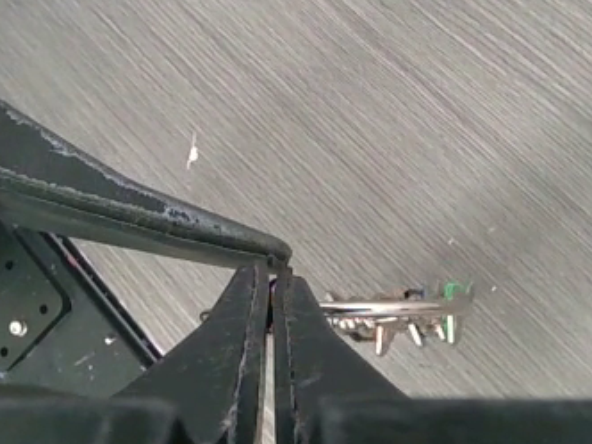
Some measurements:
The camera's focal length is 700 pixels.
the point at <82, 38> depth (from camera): 467 millimeters.
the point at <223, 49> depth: 439 millimeters.
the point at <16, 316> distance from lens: 449 millimeters.
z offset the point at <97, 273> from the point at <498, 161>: 60 millimeters.
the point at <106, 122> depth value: 456 millimeters.
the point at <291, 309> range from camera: 117 millimeters.
